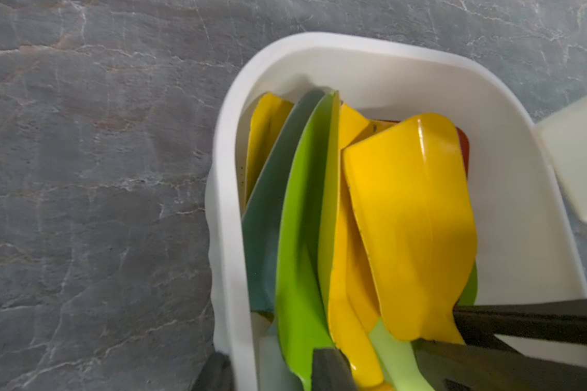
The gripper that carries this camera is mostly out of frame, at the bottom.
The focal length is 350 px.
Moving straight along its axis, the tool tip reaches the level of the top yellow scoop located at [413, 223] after 6.8 cm.
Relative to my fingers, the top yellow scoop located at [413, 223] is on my right.
